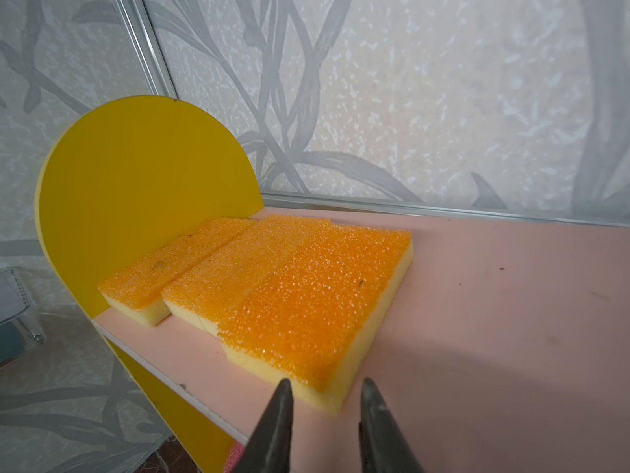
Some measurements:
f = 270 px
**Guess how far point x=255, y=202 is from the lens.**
0.336 m

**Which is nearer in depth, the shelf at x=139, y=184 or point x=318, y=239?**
point x=318, y=239

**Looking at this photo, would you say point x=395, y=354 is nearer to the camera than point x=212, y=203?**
yes

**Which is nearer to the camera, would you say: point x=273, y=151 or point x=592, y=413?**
point x=592, y=413

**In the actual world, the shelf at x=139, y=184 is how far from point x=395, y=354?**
0.235 m

